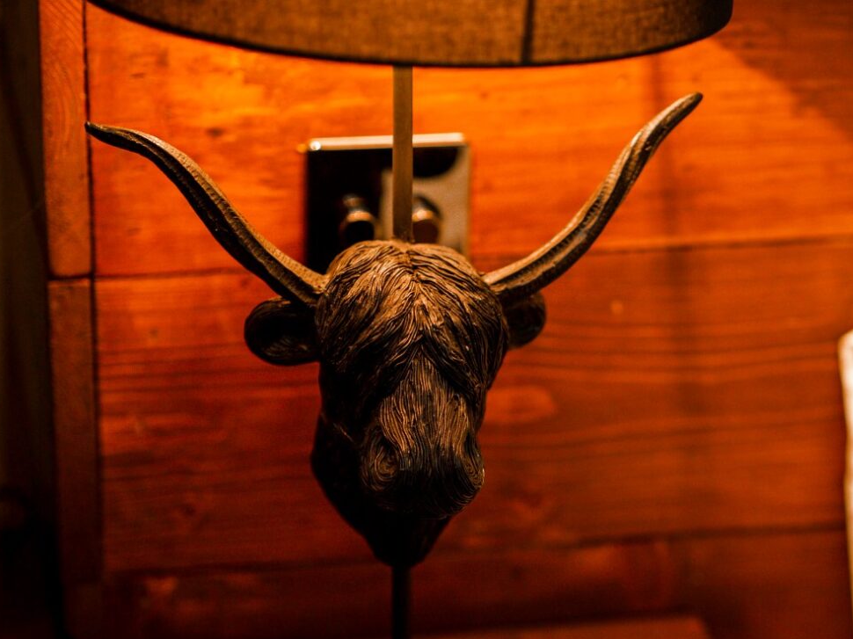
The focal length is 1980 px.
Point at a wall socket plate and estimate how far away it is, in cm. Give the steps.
Location: (377, 186)
Endpoints: (307, 199), (471, 175)
Apparent size = sqrt((471 - 307)**2 + (199 - 175)**2) = 166 px
Real size ~ 9.1 cm
Depth = focal length * real size / apparent size = 1980 * 9.1 / 166 = 108.5 cm
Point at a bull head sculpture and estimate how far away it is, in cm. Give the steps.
Location: (397, 344)
Endpoints: (253, 352), (696, 103)
Apparent size = sqrt((696 - 253)**2 + (352 - 103)**2) = 508 px
Real size ~ 22.6 cm
Depth = focal length * real size / apparent size = 1980 * 22.6 / 508 = 88.1 cm
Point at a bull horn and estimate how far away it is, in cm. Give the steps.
Location: (218, 214)
Endpoints: (89, 124), (314, 301)
Apparent size = sqrt((314 - 89)**2 + (301 - 124)**2) = 286 px
Real size ~ 12.8 cm
Depth = focal length * real size / apparent size = 1980 * 12.8 / 286 = 88.6 cm
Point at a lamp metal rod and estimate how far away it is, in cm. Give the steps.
Location: (403, 154)
Endpoints: (403, 241), (404, 67)
Apparent size = sqrt((404 - 403)**2 + (241 - 67)**2) = 174 px
Real size ~ 8.2 cm
Depth = focal length * real size / apparent size = 1980 * 8.2 / 174 = 93.3 cm
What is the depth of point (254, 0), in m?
0.797
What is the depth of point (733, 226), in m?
1.152
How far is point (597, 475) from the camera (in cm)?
117.2
